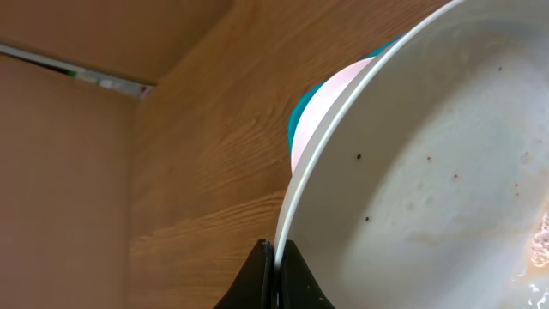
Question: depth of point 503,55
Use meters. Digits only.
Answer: 0.105

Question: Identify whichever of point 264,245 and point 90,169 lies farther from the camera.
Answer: point 90,169

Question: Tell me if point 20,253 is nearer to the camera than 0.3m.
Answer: nope

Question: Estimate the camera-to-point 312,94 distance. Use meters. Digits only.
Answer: 0.333

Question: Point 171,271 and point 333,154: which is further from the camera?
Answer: point 171,271

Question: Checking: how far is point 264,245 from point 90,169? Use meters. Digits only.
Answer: 0.724

